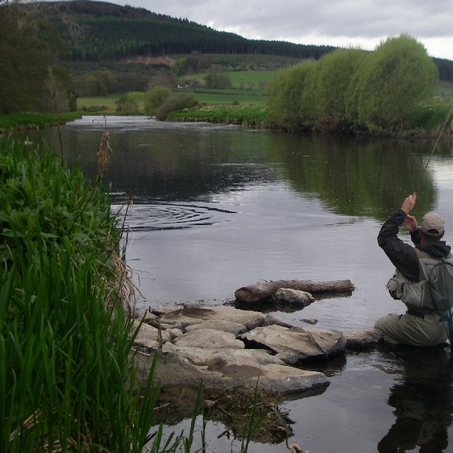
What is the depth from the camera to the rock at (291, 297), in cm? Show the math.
Opposite edges: (273, 294), (313, 301)
True size across the view ≈ 35.9 cm
Size in pixels = √((313 - 273)² + (301 - 294)²) = 41 px
Focal length ≈ 970 px
Depth = focal length × true size / size in pixels = 970 × 35.9 / 41 = 849.3 cm
